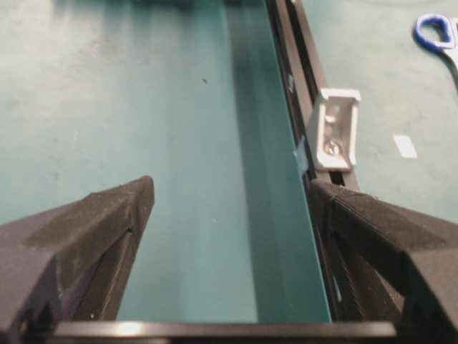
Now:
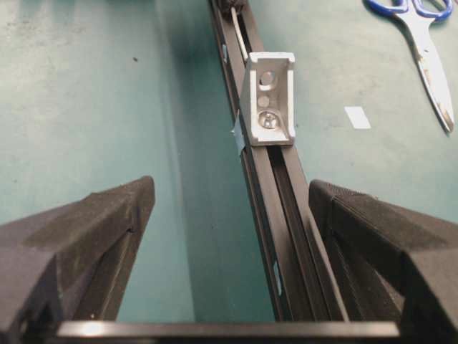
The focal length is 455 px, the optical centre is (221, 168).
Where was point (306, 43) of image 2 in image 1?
[359, 73]
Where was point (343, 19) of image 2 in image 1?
[394, 52]
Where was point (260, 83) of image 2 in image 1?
[326, 115]
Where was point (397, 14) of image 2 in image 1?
[445, 50]
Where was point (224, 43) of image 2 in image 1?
[290, 74]
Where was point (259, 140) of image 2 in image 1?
[324, 165]
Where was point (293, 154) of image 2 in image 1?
[352, 179]
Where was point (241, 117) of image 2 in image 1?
[306, 143]
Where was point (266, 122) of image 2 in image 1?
[330, 150]
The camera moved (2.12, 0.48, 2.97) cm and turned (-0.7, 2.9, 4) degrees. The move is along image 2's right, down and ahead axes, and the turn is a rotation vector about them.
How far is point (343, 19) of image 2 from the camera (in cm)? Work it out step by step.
In image 1: (394, 52)
Lens distortion: small
Without the rotation = (394, 52) rotated by (0.7, -2.9, -4) degrees = (360, 37)
Disparity in y = 37 - 19 = 18 px
Pixels from centre = 37 - 168 = -131 px
Depth = (focal length * move down - pixels from centre * move ahead) / disparity = (455 * 0.48 - (-131) * 2.97) / 18 = (218.4 - (-389.07)) / 18 = 607.47 / 18 = 33.7 cm
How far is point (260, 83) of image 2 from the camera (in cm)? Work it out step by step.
In image 1: (326, 115)
Lens distortion: small
Without the rotation = (326, 115) rotated by (0.7, -2.9, -4) degrees = (298, 104)
Disparity in x = 298 - 260 = 38 px
Pixels from centre = 298 - 221 = 77 px
Depth = (focal length * move right - pixels from centre * move ahead) / disparity = (455 * 2.12 - 77 * 2.97) / 38 = (964.6 - 228.69) / 38 = 735.91 / 38 = 19.4 cm
